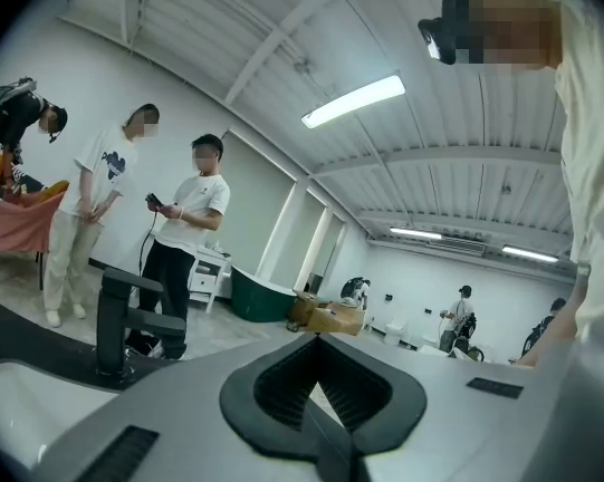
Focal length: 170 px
Q: Depth to point <429, 287>, please. Use feet. Number only.
A: 12.3
Q: I'd like the distance from the camera to point <179, 219>. Use feet. Number only.
A: 3.4
Q: Need to know the nearer one: point <313, 305> or point <380, 144>.
A: point <380, 144>
Q: More than 2 ft between the camera and point <193, 248>? Return a boolean.
A: true
Q: What distance is there between point <193, 248> and point <438, 224>, in feet? Number only.
A: 13.2
Q: How far is point <438, 224> from where the picture was taken, in feet? Number only.
A: 9.3
Q: For the log: distance between point <179, 219> and point <380, 144>, in feet? Number only.
A: 8.3
